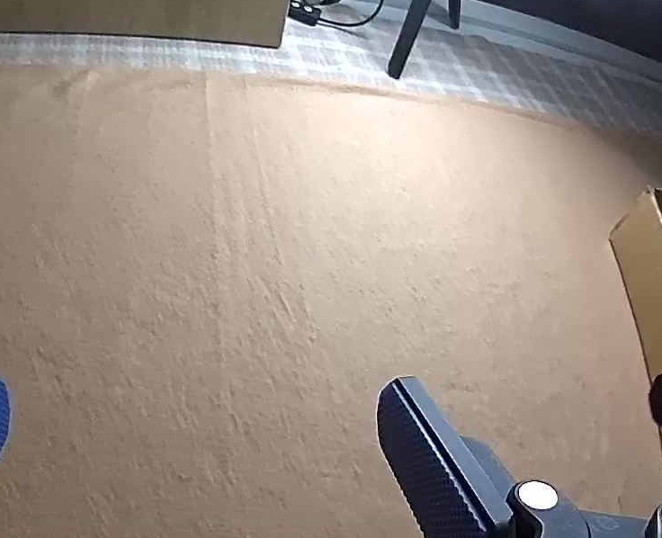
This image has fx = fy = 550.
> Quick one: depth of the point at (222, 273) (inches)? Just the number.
11.9
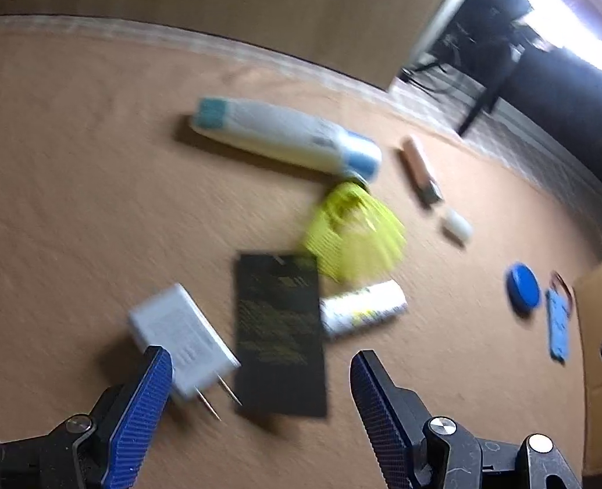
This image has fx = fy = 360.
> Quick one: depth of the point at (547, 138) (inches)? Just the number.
23.8
